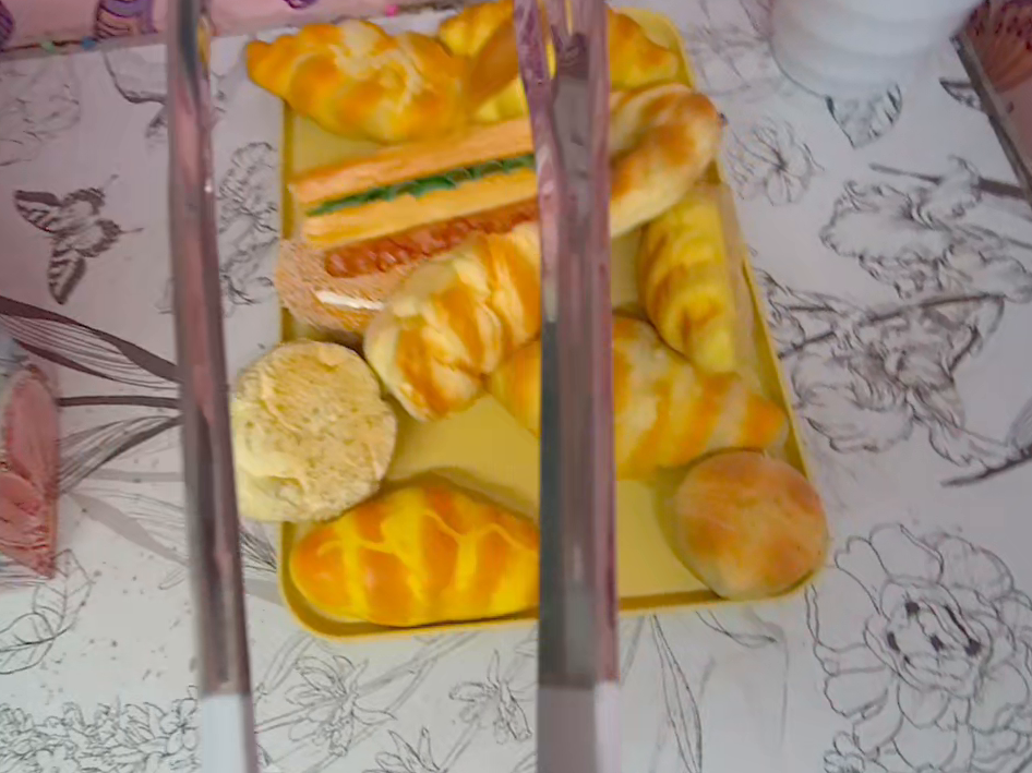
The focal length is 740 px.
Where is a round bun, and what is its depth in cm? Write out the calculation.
Position in the image: (311, 420)
Edge pixels: (307, 342), (320, 518)
Apparent size = √((320 − 307)² + (518 − 342)²) = 176 px
Real size ≈ 7.8 cm
Depth = focal length × real size / apparent size = 740 × 7.8 / 176 = 32.8 cm
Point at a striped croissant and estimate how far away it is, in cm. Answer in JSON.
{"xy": [682, 411], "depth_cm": 35.1}
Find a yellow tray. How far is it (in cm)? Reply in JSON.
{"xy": [471, 447], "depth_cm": 39.3}
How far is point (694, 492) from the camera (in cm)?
34.4
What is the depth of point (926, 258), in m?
0.42
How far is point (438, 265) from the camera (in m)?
0.36
